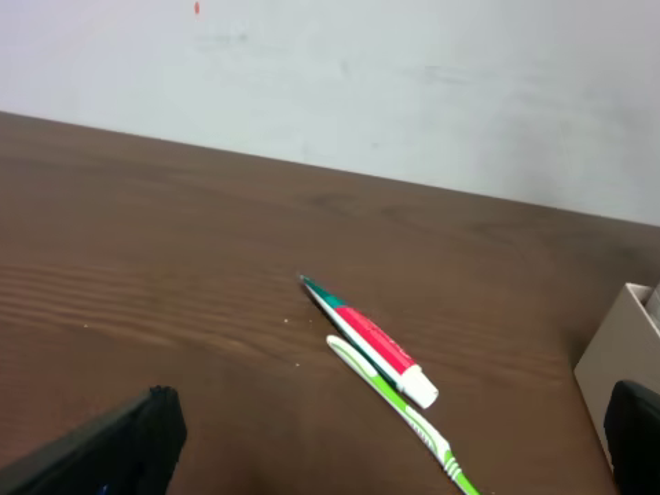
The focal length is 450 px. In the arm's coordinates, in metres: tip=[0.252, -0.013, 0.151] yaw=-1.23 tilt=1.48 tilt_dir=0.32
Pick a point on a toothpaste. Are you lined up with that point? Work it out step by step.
Toothpaste: pixel (395, 363)
Where the gripper would land if lowered straight down: below the image
Error right in the image: about 0.039 m
Error up in the image: about 0.159 m
Image right, in the arm's axes = (cos(yaw), sin(yaw)) = (cos(-1.23), sin(-1.23)) = (0.334, -0.942)
Image up, in the arm's axes = (-sin(yaw), cos(yaw)) = (0.942, 0.334)
Move = error right * image right + error up * image up = 0.039 * (0.334, -0.942) + 0.159 * (0.942, 0.334) = (0.163, 0.016) m
Goal = tip + move = (0.252, -0.013) + (0.163, 0.016) = (0.415, 0.003) m
Length of the move = sqrt(0.163^2 + 0.016^2) = 0.164 m
Lined up (within 0.02 m)? 0.164 >= 0.02, so no
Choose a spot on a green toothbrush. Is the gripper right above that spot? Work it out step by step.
Green toothbrush: pixel (437, 444)
Where the gripper would land if lowered straight down: below the image
Error right in the image: about 0.068 m
Error up in the image: about 0.107 m
Image right, in the arm's axes = (cos(yaw), sin(yaw)) = (cos(-1.23), sin(-1.23)) = (0.334, -0.942)
Image up, in the arm's axes = (-sin(yaw), cos(yaw)) = (0.942, 0.334)
Move = error right * image right + error up * image up = 0.068 * (0.334, -0.942) + 0.107 * (0.942, 0.334) = (0.124, -0.028) m
Goal = tip + move = (0.252, -0.013) + (0.124, -0.028) = (0.376, -0.041) m
Length of the move = sqrt(0.124^2 + (-0.028)^2) = 0.127 m
Lined up (within 0.02 m)? 0.127 >= 0.02, so no
